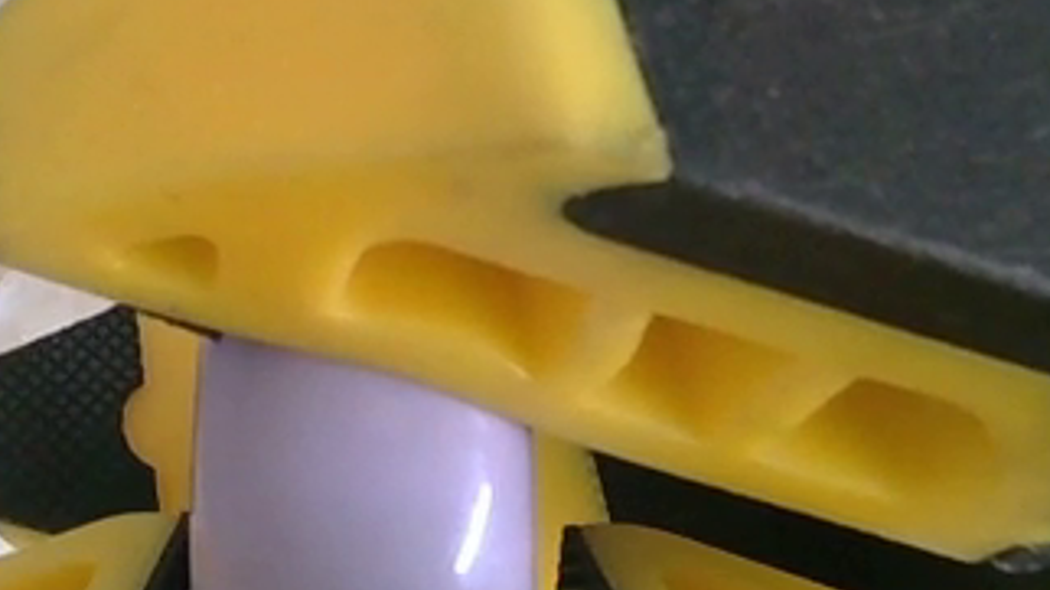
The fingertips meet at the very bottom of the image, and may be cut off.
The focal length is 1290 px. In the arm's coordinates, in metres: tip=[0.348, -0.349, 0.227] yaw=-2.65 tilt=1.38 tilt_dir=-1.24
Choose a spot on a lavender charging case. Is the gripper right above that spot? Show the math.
Lavender charging case: pixel (350, 545)
Spot straight below the gripper: (383, 583)
Offset right in the picture ≈ -0.015 m
Offset up in the picture ≈ -0.010 m (as if seen from straight overhead; perspective puts the point's pixel above the landing spot)
Picture right, in the arm's axes = (cos(yaw), sin(yaw)) = (cos(-2.65), sin(-2.65)) = (-0.882, -0.472)
Picture up, in the arm's axes = (-sin(yaw), cos(yaw)) = (0.472, -0.882)
Move = offset right × picture right + offset up × picture up = -0.015 × (-0.882, -0.472) + (-0.010) × (0.472, -0.882) = (0.009, 0.016) m
Goal = tip + move = (0.348, -0.349) + (0.009, 0.016) = (0.357, -0.333) m
Length of the move = √(0.009² + 0.016²) = 0.018 m
Lined up (within 0.02 m)? 0.018 < 0.02, so yes
